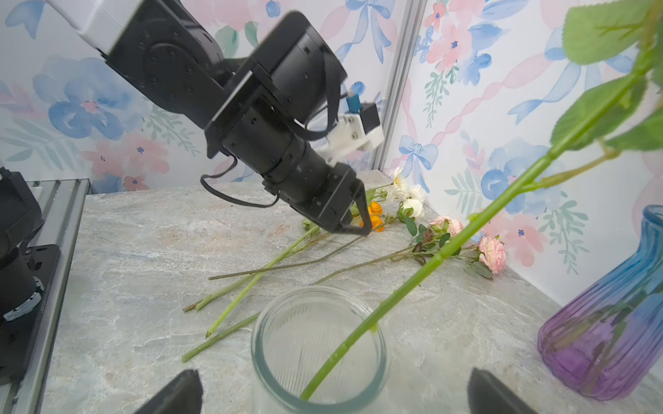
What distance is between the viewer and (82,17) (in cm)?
19.8

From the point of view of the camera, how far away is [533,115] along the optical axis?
1.771ft

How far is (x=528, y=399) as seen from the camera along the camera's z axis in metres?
0.335

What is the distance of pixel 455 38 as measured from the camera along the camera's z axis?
0.665 m

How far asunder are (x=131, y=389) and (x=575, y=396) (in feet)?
1.727

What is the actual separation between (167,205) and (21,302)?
257 millimetres

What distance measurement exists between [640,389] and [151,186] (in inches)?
36.00

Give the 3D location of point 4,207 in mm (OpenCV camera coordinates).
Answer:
(-314, 1, 275)

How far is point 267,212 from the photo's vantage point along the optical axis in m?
0.582

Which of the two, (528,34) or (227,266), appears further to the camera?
(528,34)

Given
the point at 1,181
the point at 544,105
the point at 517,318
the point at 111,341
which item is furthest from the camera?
the point at 544,105

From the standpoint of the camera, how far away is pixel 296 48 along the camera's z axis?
0.234 meters

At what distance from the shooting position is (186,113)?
0.236 m

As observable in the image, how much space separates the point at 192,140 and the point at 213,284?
0.358 metres

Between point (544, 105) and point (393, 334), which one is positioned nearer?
point (393, 334)

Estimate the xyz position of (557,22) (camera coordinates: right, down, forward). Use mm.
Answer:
(390, -297, 500)

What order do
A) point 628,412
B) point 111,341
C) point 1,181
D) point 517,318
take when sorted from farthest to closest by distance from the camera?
point 517,318 → point 628,412 → point 111,341 → point 1,181

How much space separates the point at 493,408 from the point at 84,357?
395 millimetres

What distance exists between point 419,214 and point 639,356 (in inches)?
15.46

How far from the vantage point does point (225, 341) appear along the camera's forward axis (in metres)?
0.337

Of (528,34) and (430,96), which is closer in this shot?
(528,34)

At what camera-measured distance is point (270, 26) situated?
1.983 ft

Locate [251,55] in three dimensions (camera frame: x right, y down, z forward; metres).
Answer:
(-0.064, -0.112, 0.234)
